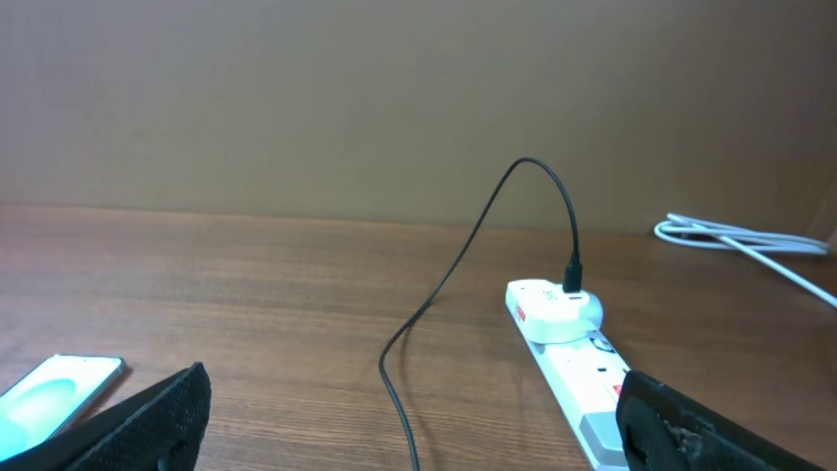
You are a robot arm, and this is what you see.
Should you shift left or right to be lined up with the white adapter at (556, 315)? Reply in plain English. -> Compared with the jaws, the white adapter at (556, 315) is off to the right.
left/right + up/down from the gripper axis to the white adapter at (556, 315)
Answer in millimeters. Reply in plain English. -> The in-plane displacement from the gripper axis to the white adapter at (556, 315) amounts to 116 millimeters right and 135 millimeters down.
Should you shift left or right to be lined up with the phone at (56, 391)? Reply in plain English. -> Compared with the jaws, the phone at (56, 391) is off to the left.
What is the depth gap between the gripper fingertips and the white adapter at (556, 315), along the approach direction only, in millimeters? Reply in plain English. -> The remaining forward travel before the fingers are even with the white adapter at (556, 315) is 219 millimeters.
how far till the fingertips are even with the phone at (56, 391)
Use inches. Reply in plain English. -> Measured along the approach axis, the fingertips are short of the phone at (56, 391) by 6.6 inches.
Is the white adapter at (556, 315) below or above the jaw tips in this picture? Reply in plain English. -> The white adapter at (556, 315) appears above the jaw tips in the picture.
